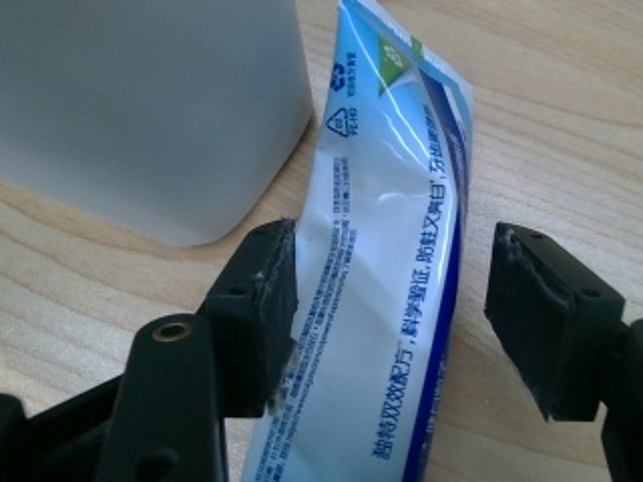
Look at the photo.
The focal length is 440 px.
Question: Which is more close to camera, point [597, 336] or point [593, 131]? Answer in JSON.
Answer: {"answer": "point [597, 336]"}

Question: Distance of point [487, 374] from camera < 0.26 m? Answer in JSON.
Answer: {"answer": true}

Question: Which is the closer of the two, point [623, 256] or point [356, 43]? Answer in JSON.
Answer: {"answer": "point [356, 43]"}

